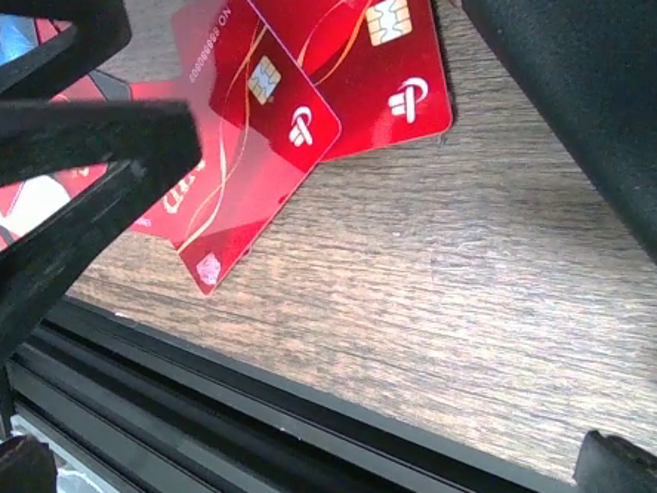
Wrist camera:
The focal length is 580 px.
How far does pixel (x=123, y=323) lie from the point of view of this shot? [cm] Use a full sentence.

Pixel (x=123, y=323) is at a depth of 25.2 centimetres.

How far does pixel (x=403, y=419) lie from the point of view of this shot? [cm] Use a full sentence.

Pixel (x=403, y=419) is at a depth of 15.6 centimetres.

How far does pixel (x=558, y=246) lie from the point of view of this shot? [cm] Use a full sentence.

Pixel (x=558, y=246) is at a depth of 11.9 centimetres.

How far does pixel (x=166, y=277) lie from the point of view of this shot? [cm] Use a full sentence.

Pixel (x=166, y=277) is at a depth of 21.4 centimetres.

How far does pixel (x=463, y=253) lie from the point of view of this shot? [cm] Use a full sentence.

Pixel (x=463, y=253) is at a depth of 13.3 centimetres.

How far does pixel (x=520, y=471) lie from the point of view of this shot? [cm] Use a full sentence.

Pixel (x=520, y=471) is at a depth of 14.3 centimetres.

